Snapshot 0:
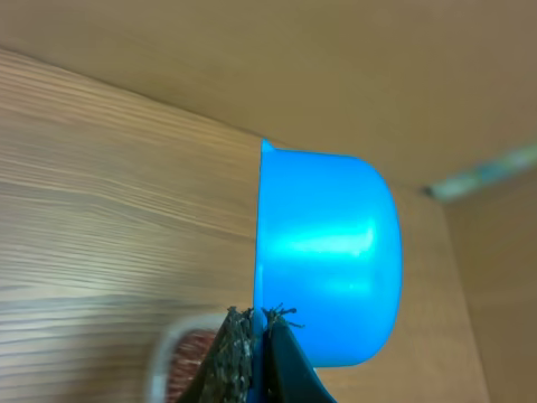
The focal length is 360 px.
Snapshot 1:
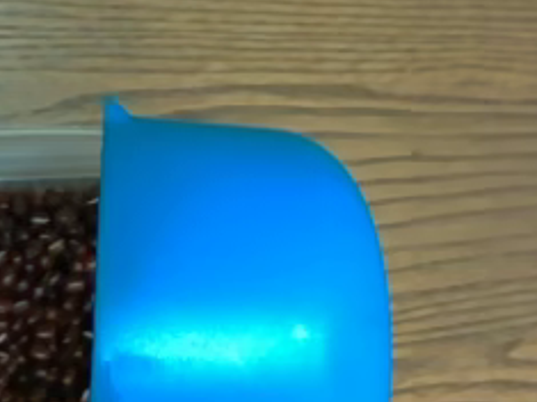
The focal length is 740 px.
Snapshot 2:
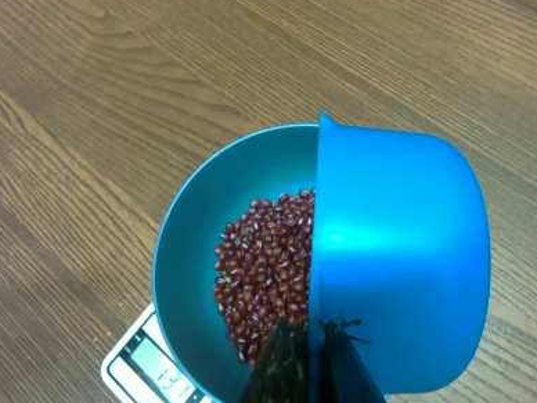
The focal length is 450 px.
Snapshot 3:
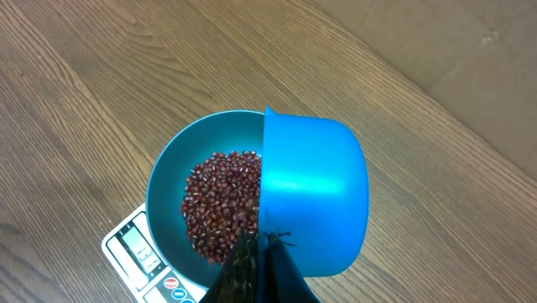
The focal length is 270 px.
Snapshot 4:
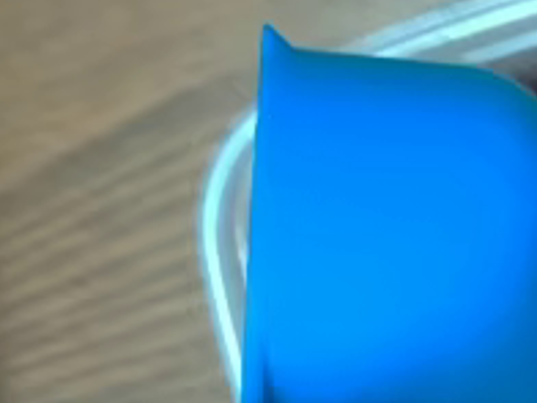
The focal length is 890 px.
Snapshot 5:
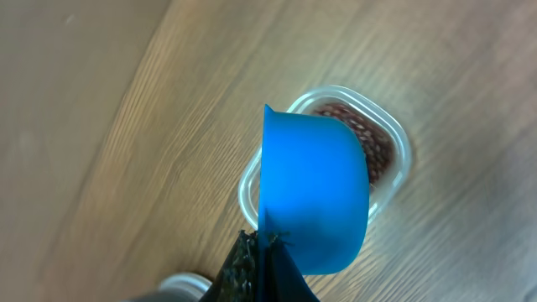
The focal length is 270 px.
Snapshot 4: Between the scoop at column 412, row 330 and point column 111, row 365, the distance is 247 mm.
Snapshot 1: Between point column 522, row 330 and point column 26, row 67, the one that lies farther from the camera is point column 522, row 330.
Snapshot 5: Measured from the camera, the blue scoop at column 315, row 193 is 102 mm away.
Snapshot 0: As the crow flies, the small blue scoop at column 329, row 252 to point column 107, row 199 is 347 mm.
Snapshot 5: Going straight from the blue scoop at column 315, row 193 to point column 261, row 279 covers 39 mm.
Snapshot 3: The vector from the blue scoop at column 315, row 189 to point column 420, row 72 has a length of 408 mm.
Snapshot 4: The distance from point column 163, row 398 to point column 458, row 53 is 176 mm.
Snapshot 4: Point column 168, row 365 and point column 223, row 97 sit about 99 mm from each other.
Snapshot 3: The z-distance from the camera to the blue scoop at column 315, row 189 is 101 mm.
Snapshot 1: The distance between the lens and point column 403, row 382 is 338 mm.
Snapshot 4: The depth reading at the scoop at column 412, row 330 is 104 mm.
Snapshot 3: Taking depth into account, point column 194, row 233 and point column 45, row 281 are 185 mm apart.
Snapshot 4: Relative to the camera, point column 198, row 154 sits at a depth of 319 mm.
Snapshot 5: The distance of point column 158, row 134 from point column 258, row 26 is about 222 mm.
